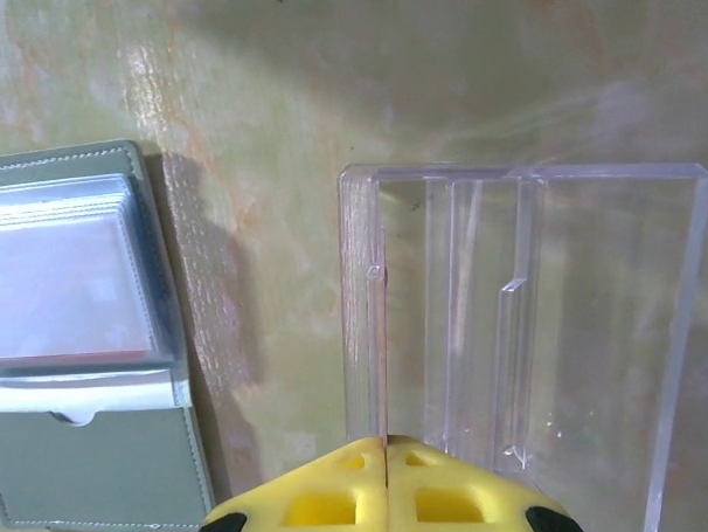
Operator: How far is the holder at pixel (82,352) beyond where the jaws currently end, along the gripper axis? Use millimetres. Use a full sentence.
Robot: The remaining forward travel before the fingers are even with the holder at pixel (82,352) is 74 millimetres.
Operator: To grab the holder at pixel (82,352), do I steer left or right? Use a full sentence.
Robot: In this image, the holder at pixel (82,352) sits on the gripper's left.
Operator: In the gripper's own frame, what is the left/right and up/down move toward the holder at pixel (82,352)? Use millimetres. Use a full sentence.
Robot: The alignment correction needed for the holder at pixel (82,352) in the gripper's frame is 113 millimetres left and 24 millimetres down.
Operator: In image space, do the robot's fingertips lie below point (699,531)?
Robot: No.
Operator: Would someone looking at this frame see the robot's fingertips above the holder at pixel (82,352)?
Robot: No.
